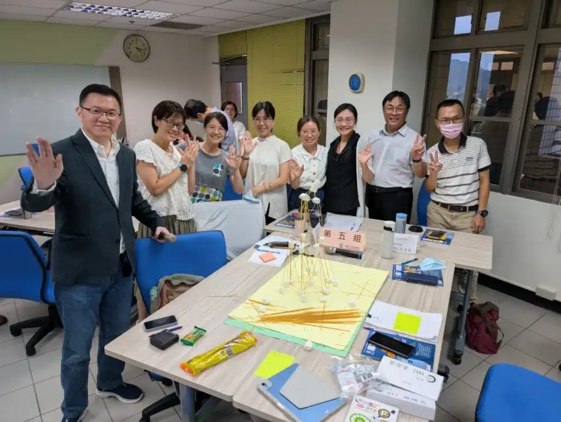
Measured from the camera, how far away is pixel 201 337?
1450mm

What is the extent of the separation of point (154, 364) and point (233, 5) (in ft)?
13.7

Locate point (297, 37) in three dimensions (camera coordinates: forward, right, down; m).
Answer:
(5.29, 0.23, -2.43)

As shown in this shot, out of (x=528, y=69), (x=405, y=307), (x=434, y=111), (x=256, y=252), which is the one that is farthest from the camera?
(x=434, y=111)

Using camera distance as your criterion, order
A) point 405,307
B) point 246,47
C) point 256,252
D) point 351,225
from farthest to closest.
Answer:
point 246,47, point 351,225, point 256,252, point 405,307

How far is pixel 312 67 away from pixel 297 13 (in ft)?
2.27

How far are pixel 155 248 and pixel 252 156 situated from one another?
50.4 inches

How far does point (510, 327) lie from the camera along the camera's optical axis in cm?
301

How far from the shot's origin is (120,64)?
613cm

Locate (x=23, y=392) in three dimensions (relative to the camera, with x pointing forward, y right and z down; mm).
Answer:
(2256, -1538, 1087)

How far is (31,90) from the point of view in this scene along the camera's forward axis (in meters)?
5.48

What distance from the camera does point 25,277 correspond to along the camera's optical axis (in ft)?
7.82

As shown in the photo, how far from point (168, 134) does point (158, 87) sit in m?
4.93

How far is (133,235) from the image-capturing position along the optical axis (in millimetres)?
1933

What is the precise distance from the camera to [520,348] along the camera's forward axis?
273 cm

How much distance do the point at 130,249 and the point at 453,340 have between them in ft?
7.69

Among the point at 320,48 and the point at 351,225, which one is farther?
the point at 320,48

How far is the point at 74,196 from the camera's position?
1.61 meters

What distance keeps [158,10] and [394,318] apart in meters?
4.59

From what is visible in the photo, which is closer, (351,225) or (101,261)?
(101,261)

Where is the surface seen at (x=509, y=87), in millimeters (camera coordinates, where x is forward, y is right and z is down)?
(3420, 2078, -1122)

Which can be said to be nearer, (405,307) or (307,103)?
(405,307)

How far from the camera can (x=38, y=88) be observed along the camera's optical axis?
5535 millimetres
